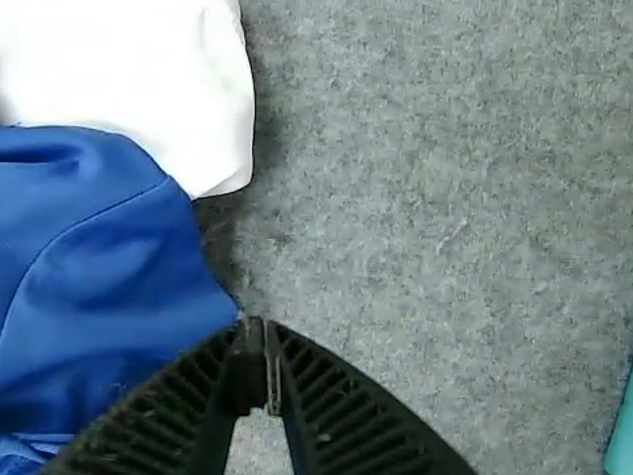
Check whether the distance from the camera to the white shirt at pixel (105, 42) is below 17 cm.
no
how far behind the crumpled blue shirt at pixel (50, 270), depth-wise, is the surface at (213, 306)? Use a full sentence.
The depth of the surface at (213, 306) exceeds that of the crumpled blue shirt at pixel (50, 270) by 4.8 cm.
Depth check: is the surface at (44, 290) in front of the surface at (175, 298) from the camera's point of view?
yes
